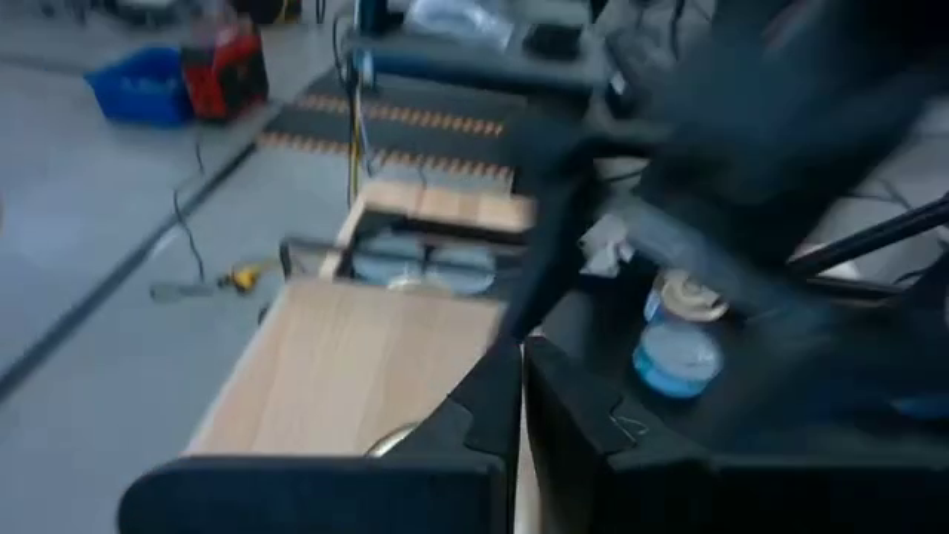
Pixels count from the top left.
breadth of the round can at [676, 355] (metres)	0.083
depth at the round can at [676, 355] (metres)	0.521
